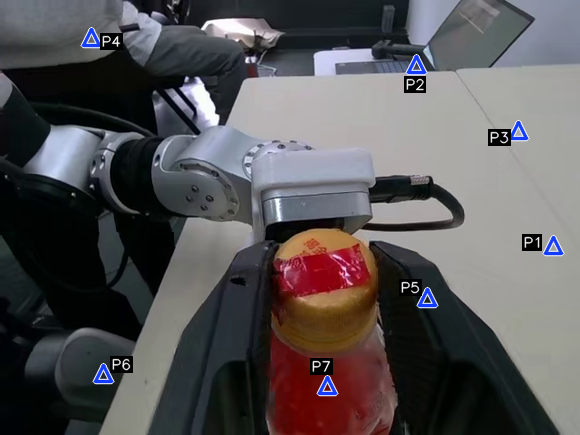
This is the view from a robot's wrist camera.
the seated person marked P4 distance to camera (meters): 0.566
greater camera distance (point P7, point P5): point P7
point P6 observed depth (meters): 0.354
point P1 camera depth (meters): 0.332
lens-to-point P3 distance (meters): 0.483
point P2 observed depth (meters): 0.989
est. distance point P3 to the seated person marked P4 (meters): 0.654
